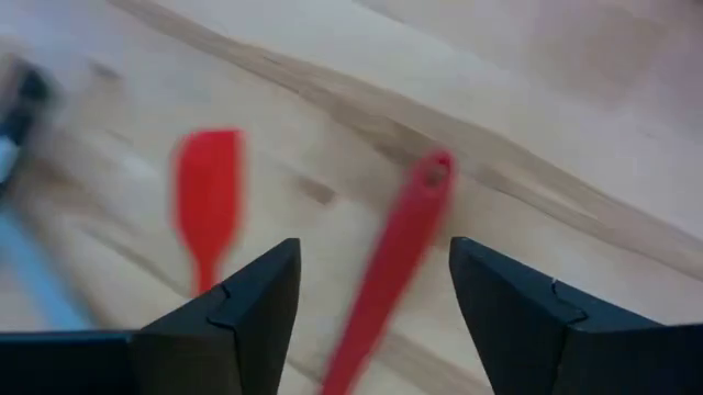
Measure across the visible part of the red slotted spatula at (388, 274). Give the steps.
True span ≈ 2.1 cm
Endpoints: (366, 264), (408, 284)
Span in the image = sqrt((408 - 366)^2 + (284 - 264)^2) = 47 px
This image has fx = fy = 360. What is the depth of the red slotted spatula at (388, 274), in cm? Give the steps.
Distance = focal length * true span / span in the image = 360 * 2.1 / 47 = 16.1 cm
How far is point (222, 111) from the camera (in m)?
0.190
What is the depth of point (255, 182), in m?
0.185
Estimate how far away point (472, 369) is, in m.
0.163
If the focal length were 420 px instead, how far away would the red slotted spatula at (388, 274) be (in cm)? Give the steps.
Distance = focal length * true span / span in the image = 420 * 2.1 / 47 = 18.8 cm
